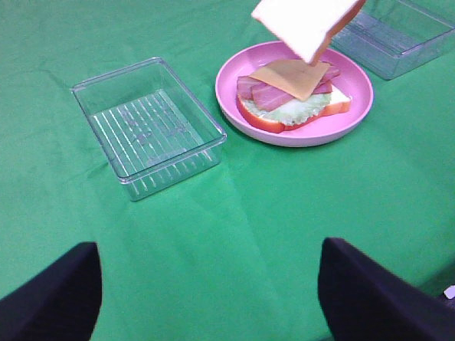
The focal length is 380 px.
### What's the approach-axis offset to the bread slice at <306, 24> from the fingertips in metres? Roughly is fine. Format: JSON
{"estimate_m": 0.36}

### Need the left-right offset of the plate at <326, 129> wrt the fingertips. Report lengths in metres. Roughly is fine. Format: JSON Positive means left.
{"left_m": -0.16}

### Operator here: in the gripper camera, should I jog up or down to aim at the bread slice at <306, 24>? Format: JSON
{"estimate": "up"}

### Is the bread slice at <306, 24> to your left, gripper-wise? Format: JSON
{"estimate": false}

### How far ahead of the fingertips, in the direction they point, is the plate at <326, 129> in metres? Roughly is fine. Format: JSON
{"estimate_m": 0.38}

